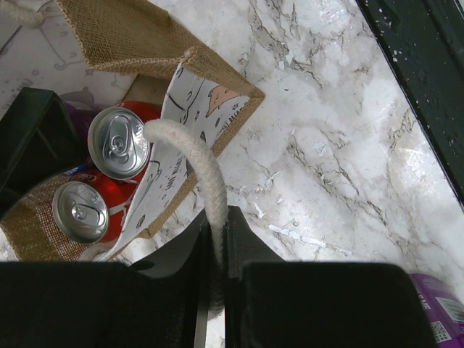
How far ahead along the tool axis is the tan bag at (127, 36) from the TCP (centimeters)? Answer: 12 centimeters
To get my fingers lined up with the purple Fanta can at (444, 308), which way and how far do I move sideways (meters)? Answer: Right 0.17 meters
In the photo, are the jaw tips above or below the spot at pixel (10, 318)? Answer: Above
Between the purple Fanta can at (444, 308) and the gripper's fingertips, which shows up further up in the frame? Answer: The gripper's fingertips
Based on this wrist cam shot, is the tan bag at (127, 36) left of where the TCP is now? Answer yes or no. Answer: Yes
